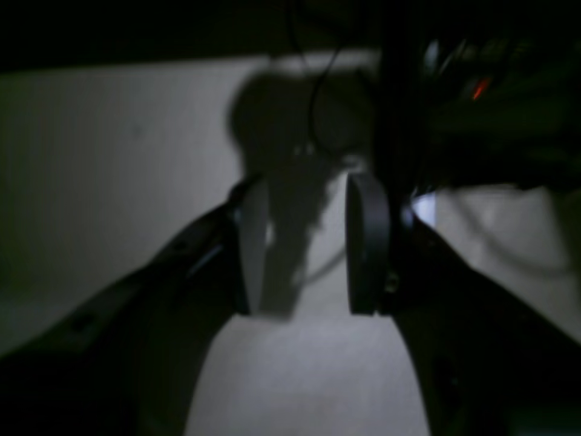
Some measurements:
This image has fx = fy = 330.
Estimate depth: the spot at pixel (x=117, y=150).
~22.3 centimeters.

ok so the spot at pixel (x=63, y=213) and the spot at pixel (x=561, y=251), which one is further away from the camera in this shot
The spot at pixel (x=63, y=213).

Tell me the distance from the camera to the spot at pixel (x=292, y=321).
~22.6 centimeters.

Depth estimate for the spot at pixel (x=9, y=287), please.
~26.3 centimeters.

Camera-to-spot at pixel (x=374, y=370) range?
~22.1 centimeters.

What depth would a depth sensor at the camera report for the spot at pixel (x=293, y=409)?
~24.1 centimeters.

